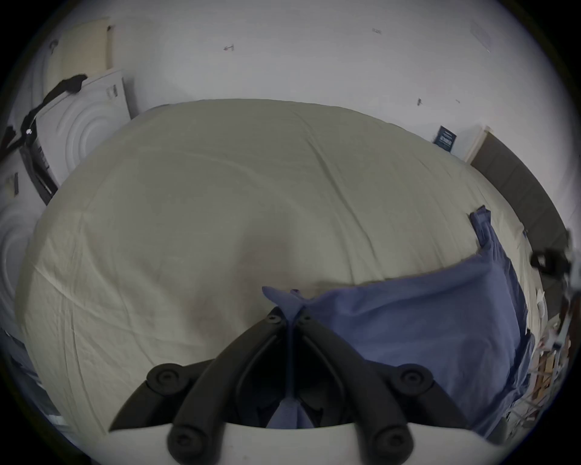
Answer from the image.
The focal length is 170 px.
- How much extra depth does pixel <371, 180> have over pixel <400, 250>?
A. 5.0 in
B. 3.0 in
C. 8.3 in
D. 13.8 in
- B. 3.0 in
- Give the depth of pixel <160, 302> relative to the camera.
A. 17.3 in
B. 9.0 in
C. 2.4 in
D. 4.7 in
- D. 4.7 in
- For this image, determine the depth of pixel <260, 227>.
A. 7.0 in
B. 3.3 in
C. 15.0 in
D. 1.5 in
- A. 7.0 in
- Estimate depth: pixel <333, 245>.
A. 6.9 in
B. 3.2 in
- A. 6.9 in
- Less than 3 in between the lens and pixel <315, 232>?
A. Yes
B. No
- B. No
